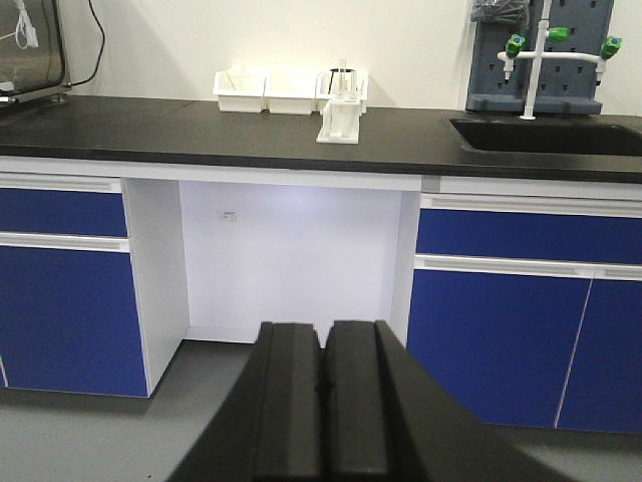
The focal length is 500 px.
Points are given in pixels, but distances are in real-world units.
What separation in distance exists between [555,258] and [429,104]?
79.0cm

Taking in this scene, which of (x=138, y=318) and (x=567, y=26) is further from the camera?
(x=567, y=26)

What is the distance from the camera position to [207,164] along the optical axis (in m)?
1.060

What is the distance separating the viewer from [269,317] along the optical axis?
63.20 inches

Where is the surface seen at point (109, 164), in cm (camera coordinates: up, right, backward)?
(13.2, -45.5, -108.6)

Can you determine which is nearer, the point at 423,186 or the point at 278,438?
the point at 278,438

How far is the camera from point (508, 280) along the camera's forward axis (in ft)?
3.661

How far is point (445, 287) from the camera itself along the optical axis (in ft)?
3.716

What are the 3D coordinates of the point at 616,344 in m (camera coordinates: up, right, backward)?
(-0.274, 0.678, -1.149)

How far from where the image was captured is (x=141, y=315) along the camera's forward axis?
1.260m

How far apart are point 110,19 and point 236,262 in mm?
936

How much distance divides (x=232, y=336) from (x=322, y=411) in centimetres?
161.7

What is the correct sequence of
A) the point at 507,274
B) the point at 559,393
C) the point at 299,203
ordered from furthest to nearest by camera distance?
the point at 299,203 > the point at 559,393 > the point at 507,274

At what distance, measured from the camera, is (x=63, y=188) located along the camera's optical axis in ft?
3.706

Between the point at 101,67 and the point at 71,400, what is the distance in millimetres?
1101

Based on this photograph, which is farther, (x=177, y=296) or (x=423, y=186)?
(x=177, y=296)

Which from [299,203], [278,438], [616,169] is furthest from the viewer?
[299,203]

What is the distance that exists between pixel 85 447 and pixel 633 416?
1338mm

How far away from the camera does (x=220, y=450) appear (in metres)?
0.071

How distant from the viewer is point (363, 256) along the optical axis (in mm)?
1498

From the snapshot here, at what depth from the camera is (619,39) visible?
1260mm

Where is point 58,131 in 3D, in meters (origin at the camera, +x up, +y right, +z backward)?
(0.232, -0.643, -1.237)

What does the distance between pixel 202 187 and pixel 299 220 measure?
30.3 centimetres
